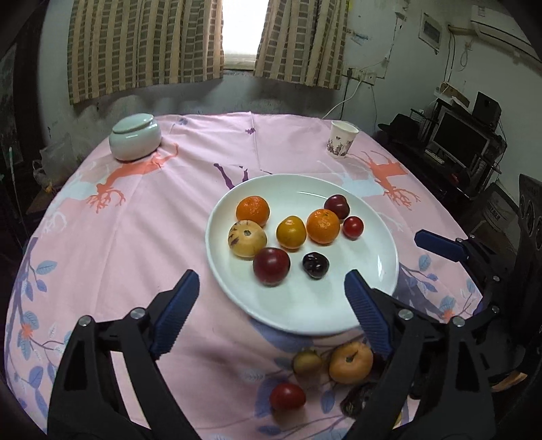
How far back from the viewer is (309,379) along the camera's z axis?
15.3cm

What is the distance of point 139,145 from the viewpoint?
378 mm

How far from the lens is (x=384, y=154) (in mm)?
534

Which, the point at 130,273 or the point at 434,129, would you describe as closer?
the point at 130,273

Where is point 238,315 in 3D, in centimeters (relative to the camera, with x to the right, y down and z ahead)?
(-3.4, 10.6, 20.0)

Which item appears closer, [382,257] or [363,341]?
[363,341]

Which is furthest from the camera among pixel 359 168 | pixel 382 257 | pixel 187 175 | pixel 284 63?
pixel 284 63

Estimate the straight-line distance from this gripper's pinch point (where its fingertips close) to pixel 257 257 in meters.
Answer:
0.088

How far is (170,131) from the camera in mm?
508

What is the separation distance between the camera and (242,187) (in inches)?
12.01

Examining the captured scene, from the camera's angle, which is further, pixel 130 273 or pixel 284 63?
pixel 284 63

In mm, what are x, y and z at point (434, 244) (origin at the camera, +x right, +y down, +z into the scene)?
(154, 28, 151)

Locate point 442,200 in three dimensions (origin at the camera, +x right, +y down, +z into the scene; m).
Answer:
(0.861, -0.071, 0.785)

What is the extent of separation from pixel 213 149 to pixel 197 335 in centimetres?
39.3

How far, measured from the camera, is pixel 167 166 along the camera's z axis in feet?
1.251

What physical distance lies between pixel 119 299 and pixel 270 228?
22.3 centimetres

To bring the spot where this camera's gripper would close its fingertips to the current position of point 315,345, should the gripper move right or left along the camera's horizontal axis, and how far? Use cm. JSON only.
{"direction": "right", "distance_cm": 4.7}

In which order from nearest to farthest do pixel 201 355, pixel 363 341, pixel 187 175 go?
pixel 201 355
pixel 363 341
pixel 187 175

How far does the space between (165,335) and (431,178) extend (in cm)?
121.2

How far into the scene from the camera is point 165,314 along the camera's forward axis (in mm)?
72

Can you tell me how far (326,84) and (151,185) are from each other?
983 mm

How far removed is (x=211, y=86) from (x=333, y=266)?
1.064 metres

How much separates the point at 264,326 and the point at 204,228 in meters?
0.155

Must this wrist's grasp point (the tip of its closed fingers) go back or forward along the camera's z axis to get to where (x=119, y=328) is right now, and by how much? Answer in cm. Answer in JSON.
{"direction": "back", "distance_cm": 7.4}

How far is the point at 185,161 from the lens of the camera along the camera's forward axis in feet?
1.319

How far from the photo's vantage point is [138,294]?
0.635 ft

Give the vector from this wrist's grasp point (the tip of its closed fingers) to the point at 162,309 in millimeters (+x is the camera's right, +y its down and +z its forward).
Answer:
(-46, 6, -57)
